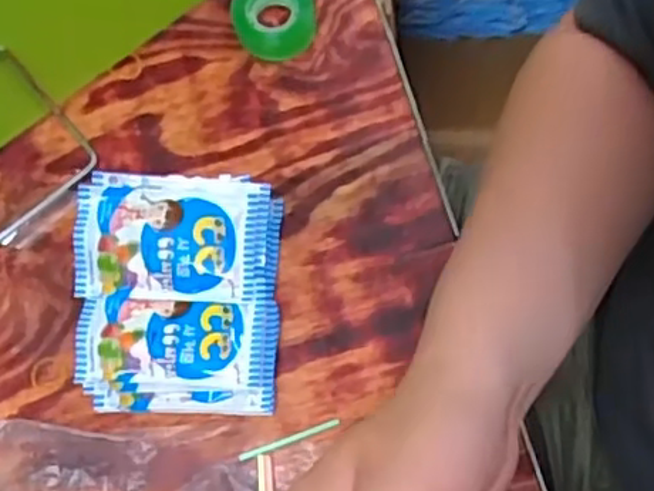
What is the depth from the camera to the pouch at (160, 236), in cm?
47.9
